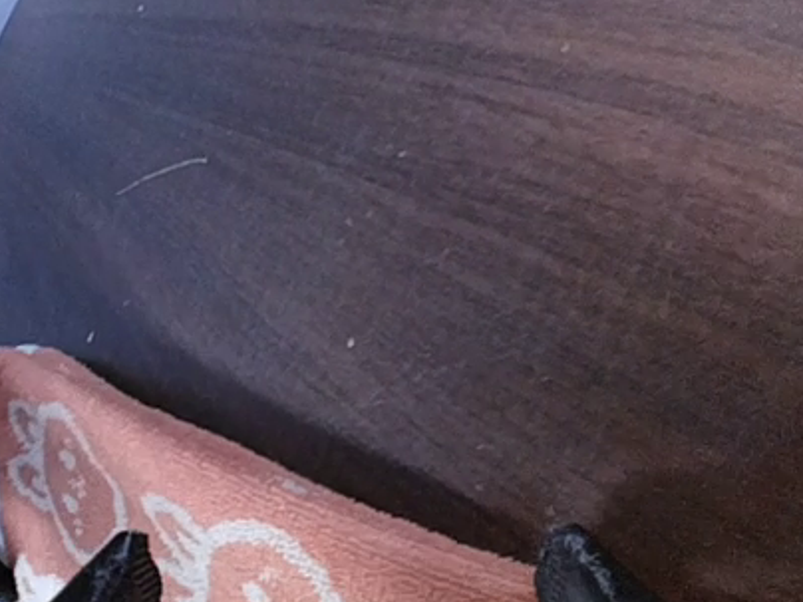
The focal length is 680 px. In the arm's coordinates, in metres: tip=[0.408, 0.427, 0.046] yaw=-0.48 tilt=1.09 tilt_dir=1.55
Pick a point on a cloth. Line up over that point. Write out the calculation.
Cloth: at (291, 591)
Going straight down, the gripper lands at: (408, 564)
Error right in the image ≈ -0.025 m
Error up in the image ≈ -0.005 m
Image right, in the arm's axes = (cos(yaw), sin(yaw)) = (cos(-0.48), sin(-0.48)) = (0.887, -0.462)
Image up, in the arm's axes = (-sin(yaw), cos(yaw)) = (0.462, 0.887)
Move = error right × image right + error up × image up = -0.025 × (0.887, -0.462) + (-0.005) × (0.462, 0.887) = (-0.024, 0.007) m
New position = tip + move = (0.408, 0.427) + (-0.024, 0.007) = (0.384, 0.434) m
Length of the move = √((-0.024)² + 0.007²) = 0.025 m
Lined up already (within 0.02 m)? 0.025 ≥ 0.02, so no
